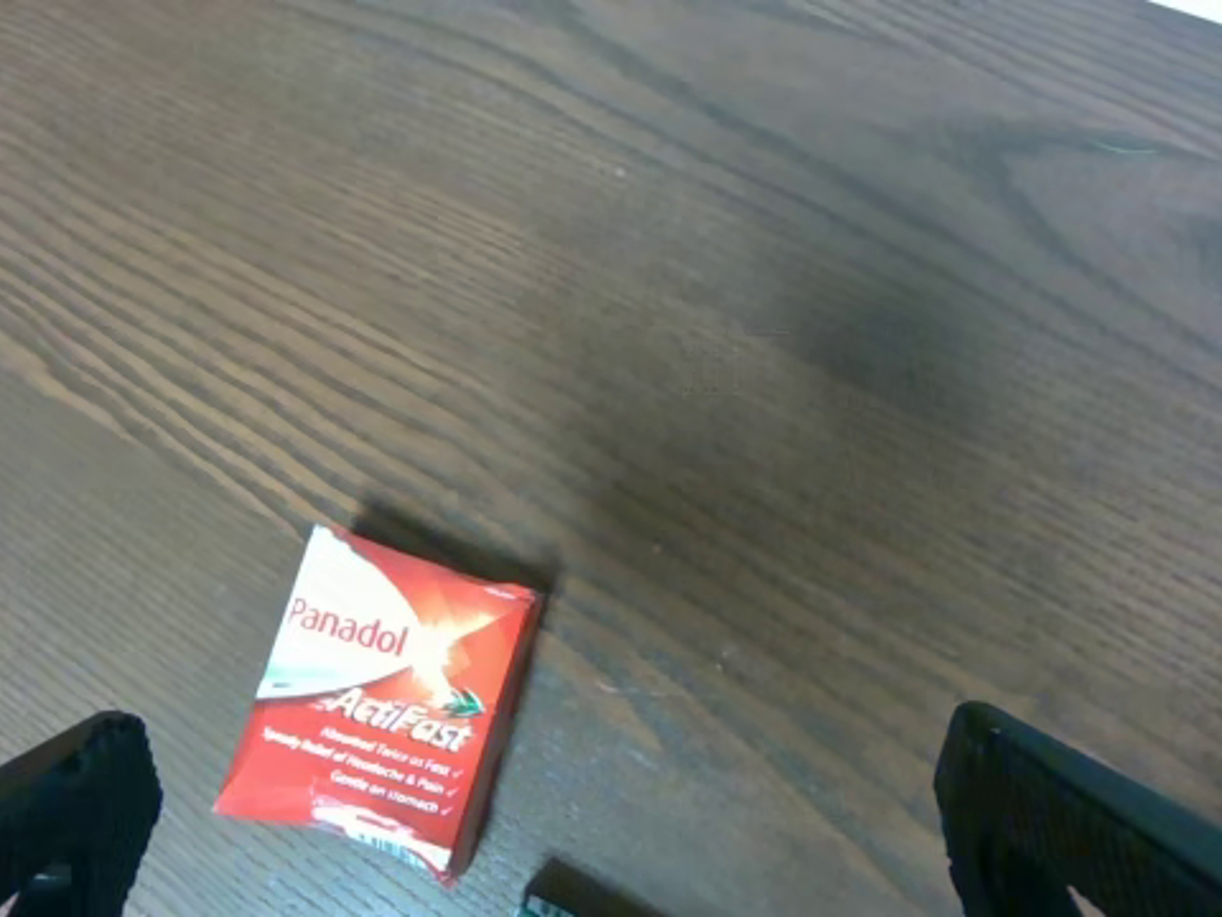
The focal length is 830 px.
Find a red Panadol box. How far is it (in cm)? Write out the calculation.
Position in the image: (370, 750)
Edges: (342, 831), (425, 561)
Size in pixels = sqrt((425 - 342)^2 + (831 - 561)^2) = 282 px
Real size ≈ 7.7 cm
Depth = focal length * real size / size in pixels = 830 * 7.7 / 282 = 22.7 cm
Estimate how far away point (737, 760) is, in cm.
25.2
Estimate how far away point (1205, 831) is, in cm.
6.4
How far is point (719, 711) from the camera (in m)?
0.257
